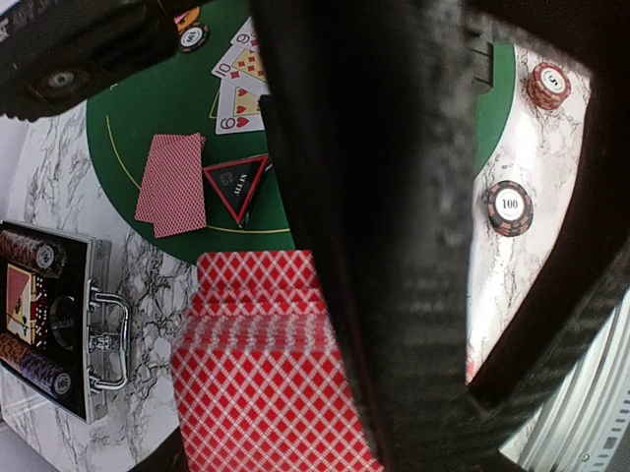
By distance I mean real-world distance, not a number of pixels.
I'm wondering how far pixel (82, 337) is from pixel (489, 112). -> Around 17.3 inches
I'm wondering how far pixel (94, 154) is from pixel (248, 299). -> Around 14.0 inches
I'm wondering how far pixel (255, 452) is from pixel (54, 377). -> Around 14.5 inches
